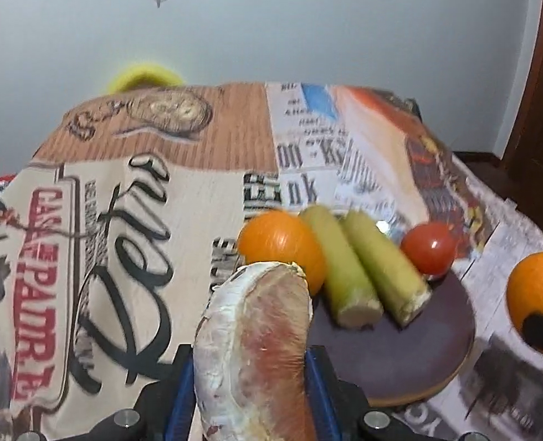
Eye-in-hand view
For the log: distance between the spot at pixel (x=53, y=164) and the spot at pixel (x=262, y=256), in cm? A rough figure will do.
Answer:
32
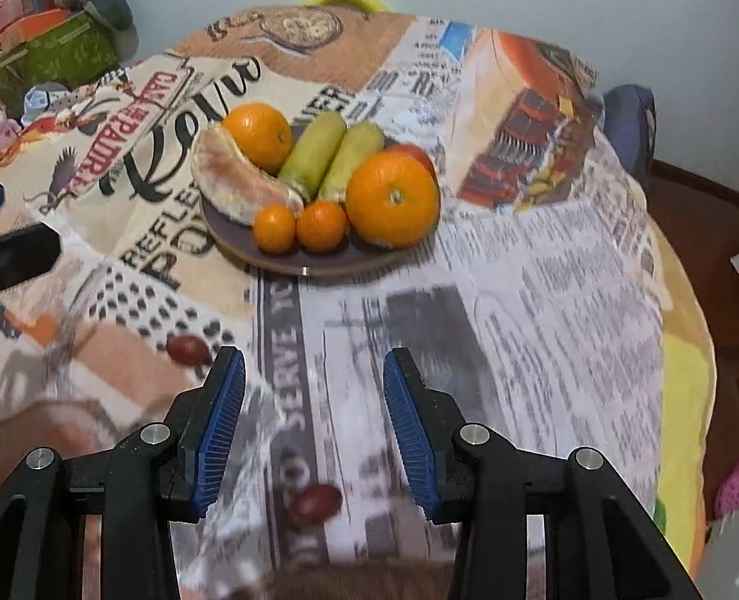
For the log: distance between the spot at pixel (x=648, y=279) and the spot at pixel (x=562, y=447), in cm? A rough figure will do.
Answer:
18
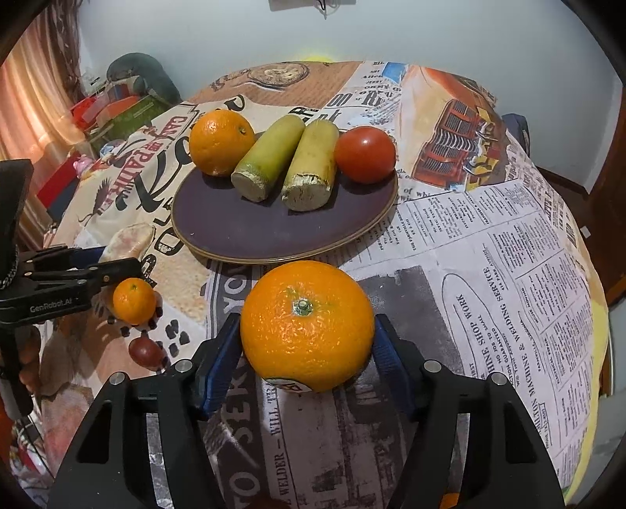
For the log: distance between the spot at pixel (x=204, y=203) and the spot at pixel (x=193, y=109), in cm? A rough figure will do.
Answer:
34
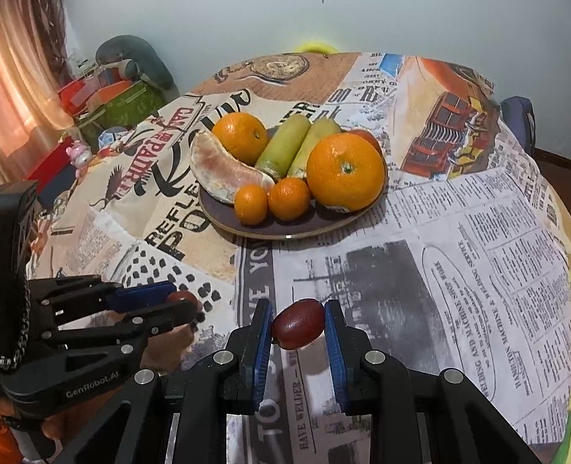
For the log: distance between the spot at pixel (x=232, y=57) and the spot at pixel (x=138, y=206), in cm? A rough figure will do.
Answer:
127
